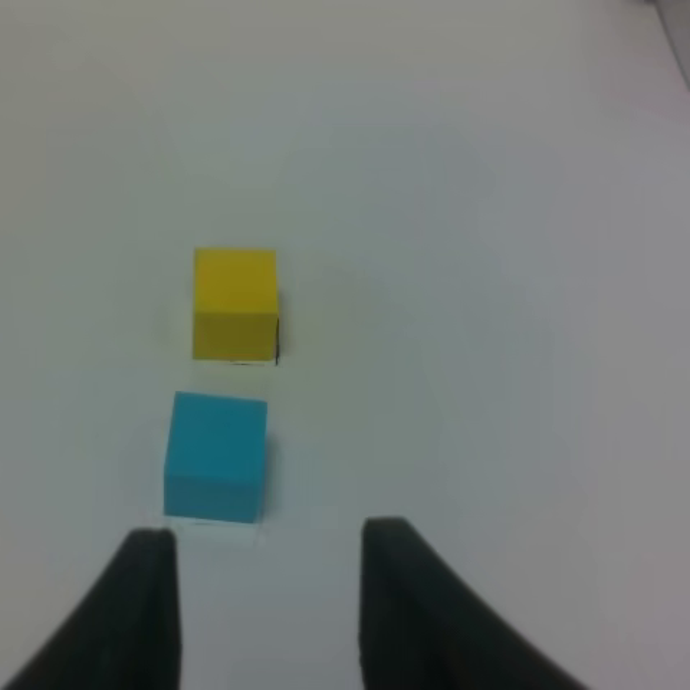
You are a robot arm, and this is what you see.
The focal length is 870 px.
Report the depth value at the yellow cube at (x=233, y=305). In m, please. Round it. Around 0.41 metres
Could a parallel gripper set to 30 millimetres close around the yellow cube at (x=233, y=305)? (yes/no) No
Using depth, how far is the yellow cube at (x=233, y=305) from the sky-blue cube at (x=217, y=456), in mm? Around 81 millimetres
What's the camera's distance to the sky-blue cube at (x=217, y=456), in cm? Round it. Around 37 centimetres
